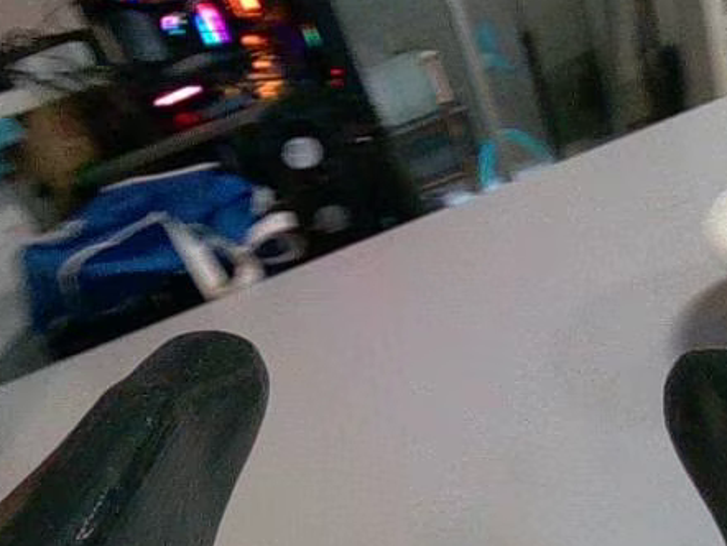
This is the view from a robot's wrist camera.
- What's the depth to the spot at pixel column 374, row 173? Tell me briefly.
- 93.9 cm or so.
- Which has the lower depth value, the spot at pixel column 222, row 337 or the spot at pixel column 155, row 240? Tell me briefly.
- That's the spot at pixel column 222, row 337.
- Please tell me the depth of the spot at pixel column 295, row 166 as seen from the camera. Tell me briefly.
- Approximately 92.2 cm.
- is the spot at pixel column 630, row 342 behind the spot at pixel column 199, row 203 depth-wise
- No.
- I want to know how far the spot at pixel column 321, row 198 is from the camera. Tell me briefly.
- Its depth is about 92.9 cm.
- Kindly provide the distance between the spot at pixel column 321, row 198 and the spot at pixel column 222, row 337. Tell me briefly.
- 83.9 cm
